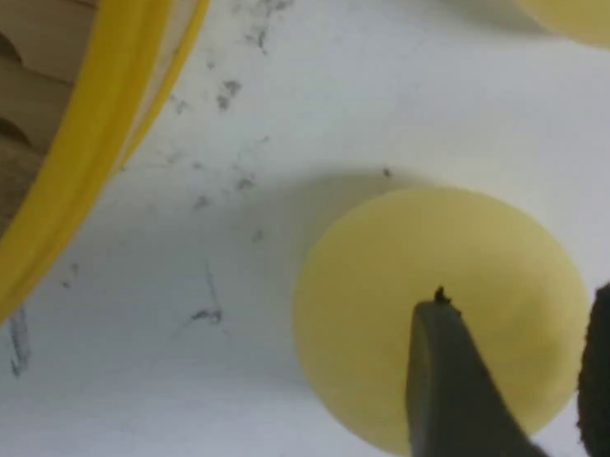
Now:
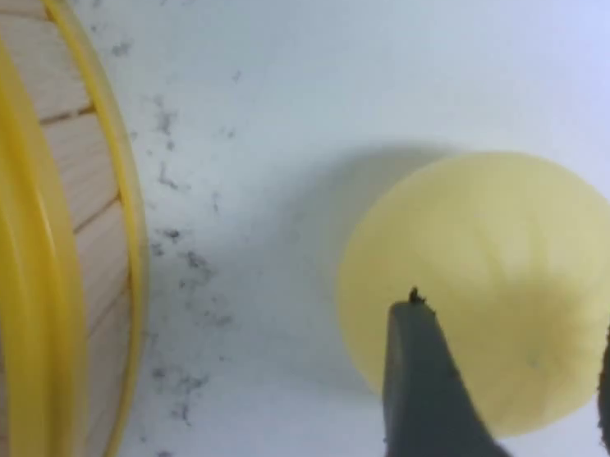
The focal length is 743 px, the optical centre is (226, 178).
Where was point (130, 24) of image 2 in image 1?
out of view
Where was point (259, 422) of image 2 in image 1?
[348, 53]
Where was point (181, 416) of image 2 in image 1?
[259, 40]
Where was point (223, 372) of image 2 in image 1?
out of view
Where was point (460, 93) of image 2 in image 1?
out of view
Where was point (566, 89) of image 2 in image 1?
out of view
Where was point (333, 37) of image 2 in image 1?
out of view
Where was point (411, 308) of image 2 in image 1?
on the gripper
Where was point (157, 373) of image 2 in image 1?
out of view
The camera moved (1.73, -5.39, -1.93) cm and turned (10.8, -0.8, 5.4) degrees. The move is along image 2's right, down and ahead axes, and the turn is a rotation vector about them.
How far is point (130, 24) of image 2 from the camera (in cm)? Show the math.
Same point in image 1: out of view, so can't triangulate
Estimated depth ≈ 15.7 cm
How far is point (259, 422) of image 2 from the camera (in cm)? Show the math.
Same point in image 1: (348, 53)
Lens distortion: small
Corrected for the turn = (348, 53) rotated by (-10.8, 0.8, -5.4) degrees = (351, 183)
Disparity in y = 183 - 422 = -239 px
Pixels from centre = 183 - 178 = 5 px
Depth = (focal length × move down - pixels from centre × move ahead) / disparity = (743 × (-5.39) - 5 × (-1.93)) / (-239) = (-4004.77 - (-9.65)) / (-239) = -3995.12 / (-239) = 16.7 cm
